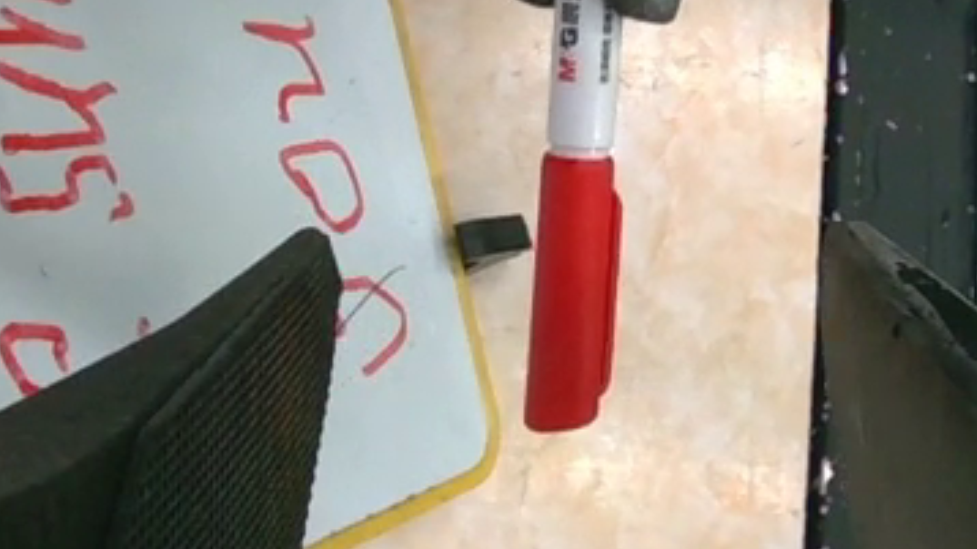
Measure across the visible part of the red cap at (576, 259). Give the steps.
Real span ~ 4.0 cm
Edge pixels: (564, 429), (584, 160)
Span in pixels = sqrt((584 - 564)**2 + (429 - 160)**2) = 270 px
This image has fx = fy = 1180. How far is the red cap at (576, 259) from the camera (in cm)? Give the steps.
Depth = focal length * real span / span in pixels = 1180 * 4.0 / 270 = 17.5 cm
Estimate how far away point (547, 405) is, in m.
0.173
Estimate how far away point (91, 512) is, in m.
0.076
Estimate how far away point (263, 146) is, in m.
0.335
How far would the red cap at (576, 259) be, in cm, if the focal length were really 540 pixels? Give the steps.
Depth = focal length * real span / span in pixels = 540 * 4.0 / 270 = 8.0 cm
